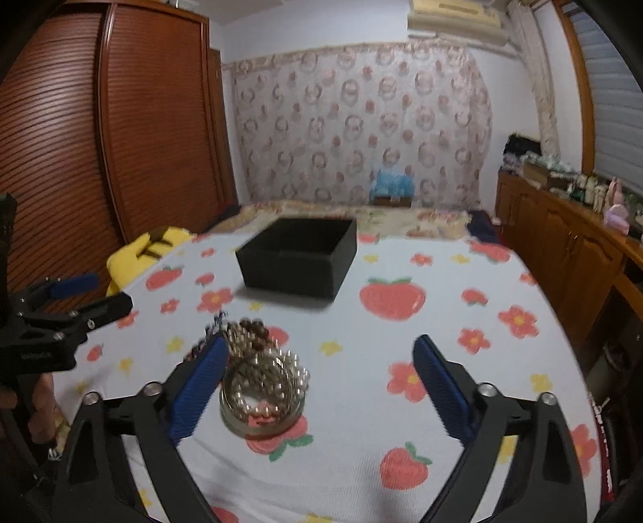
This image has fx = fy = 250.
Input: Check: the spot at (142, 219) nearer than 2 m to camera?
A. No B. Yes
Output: B
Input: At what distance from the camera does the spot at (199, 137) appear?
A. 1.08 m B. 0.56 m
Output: A
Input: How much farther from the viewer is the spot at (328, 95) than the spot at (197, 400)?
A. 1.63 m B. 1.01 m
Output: A
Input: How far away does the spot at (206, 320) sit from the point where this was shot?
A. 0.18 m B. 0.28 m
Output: B
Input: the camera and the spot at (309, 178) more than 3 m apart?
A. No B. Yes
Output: A
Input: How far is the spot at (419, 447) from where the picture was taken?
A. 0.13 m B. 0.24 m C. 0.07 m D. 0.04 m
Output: A
